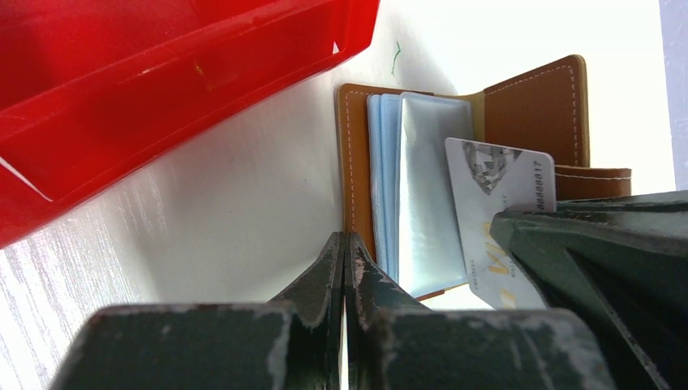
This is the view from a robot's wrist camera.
Determine whether the spot at (288, 59) is positioned farther from the camera than the spot at (371, 114). (yes/no) No.
how far away is the spot at (610, 101) from the camera in this shot 29.5 cm.
How much distance separates the camera from the spot at (664, 166)? 36.3 cm.
